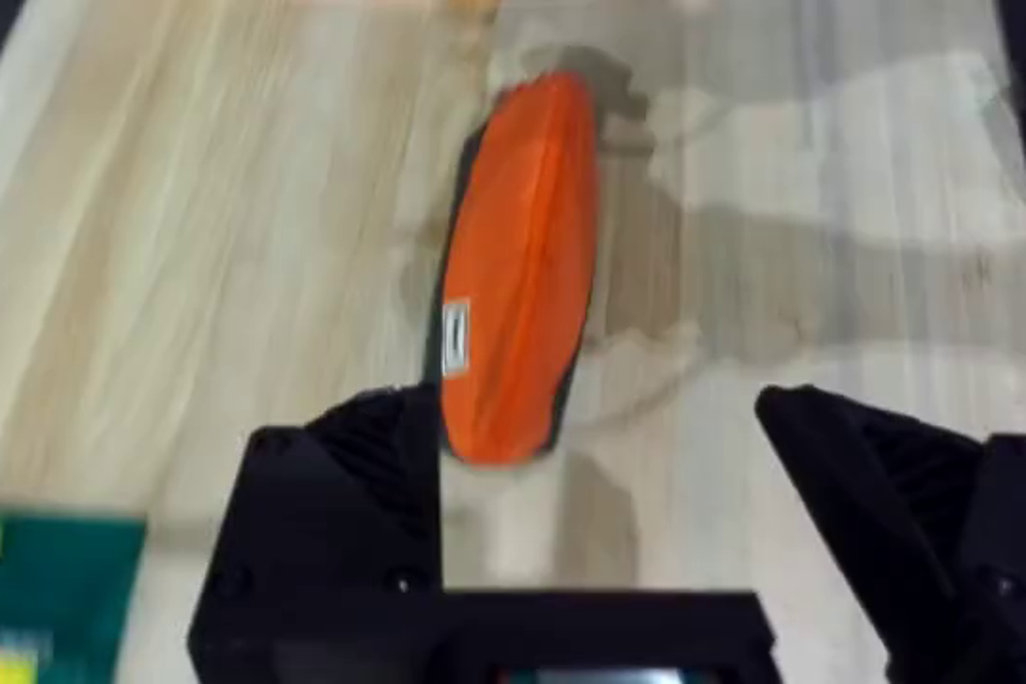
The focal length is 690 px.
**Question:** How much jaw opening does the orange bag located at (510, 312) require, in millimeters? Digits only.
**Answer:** 81

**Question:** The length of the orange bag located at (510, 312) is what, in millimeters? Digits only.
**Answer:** 204

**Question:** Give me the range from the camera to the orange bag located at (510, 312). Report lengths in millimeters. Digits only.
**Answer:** 319

